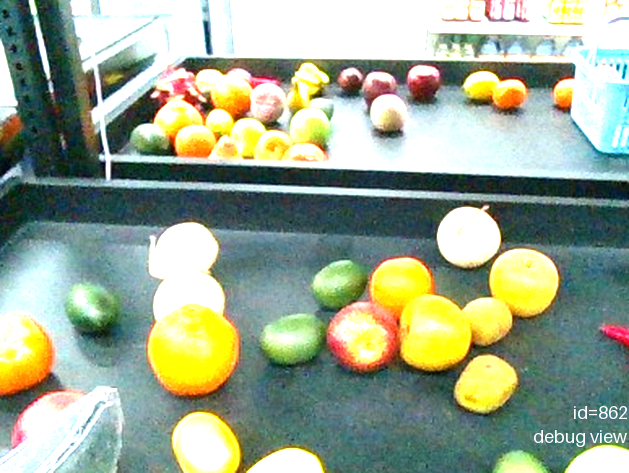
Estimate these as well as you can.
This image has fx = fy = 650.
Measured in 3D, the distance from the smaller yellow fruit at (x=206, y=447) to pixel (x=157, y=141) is 946 mm.
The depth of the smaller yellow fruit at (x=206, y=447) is 600 mm.
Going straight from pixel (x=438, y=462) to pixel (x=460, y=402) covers 84 mm.
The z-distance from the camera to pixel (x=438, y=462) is 636 mm.
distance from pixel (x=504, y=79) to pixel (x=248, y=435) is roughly 1629 mm
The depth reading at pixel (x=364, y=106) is 1815 mm.
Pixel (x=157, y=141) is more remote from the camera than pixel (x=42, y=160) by 296 mm.
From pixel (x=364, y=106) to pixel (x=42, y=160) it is 944 mm.
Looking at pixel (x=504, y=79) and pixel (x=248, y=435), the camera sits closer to pixel (x=248, y=435).
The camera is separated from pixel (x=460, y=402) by 696 mm.
